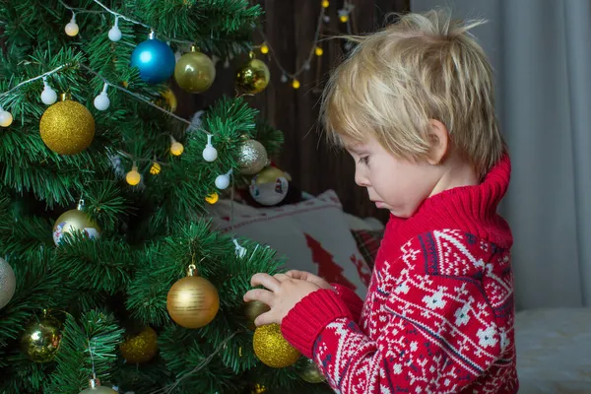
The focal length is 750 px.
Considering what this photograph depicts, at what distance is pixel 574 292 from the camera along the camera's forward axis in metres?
2.46

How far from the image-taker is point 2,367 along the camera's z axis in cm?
108

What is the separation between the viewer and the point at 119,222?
129cm

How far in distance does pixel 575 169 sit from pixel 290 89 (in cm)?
94

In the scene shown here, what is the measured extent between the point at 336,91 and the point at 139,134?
478 mm

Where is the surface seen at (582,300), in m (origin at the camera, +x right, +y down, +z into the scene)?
(0.93, 0.34, 2.44)

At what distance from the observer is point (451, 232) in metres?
0.83

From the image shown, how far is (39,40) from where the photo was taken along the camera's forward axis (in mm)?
1214

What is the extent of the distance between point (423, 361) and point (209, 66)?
0.63m

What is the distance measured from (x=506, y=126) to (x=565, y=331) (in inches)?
32.1

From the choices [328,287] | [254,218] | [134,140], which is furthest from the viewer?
[254,218]

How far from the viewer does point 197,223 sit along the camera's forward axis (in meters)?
1.12

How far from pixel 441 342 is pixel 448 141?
23 cm

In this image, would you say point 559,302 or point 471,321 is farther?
point 559,302

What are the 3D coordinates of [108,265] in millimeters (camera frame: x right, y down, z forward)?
(-268, 98, 1076)

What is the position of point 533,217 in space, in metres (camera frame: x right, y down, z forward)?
(0.77, 0.07, 2.42)

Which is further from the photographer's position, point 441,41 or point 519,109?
point 519,109

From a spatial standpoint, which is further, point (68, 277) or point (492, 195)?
point (68, 277)

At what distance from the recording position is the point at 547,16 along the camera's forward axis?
2396mm

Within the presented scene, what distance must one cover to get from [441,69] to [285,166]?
57.9 inches

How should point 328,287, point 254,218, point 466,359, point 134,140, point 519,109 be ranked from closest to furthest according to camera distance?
point 466,359 < point 328,287 < point 134,140 < point 254,218 < point 519,109

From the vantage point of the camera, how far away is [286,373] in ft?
3.69

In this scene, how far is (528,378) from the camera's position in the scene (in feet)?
4.86
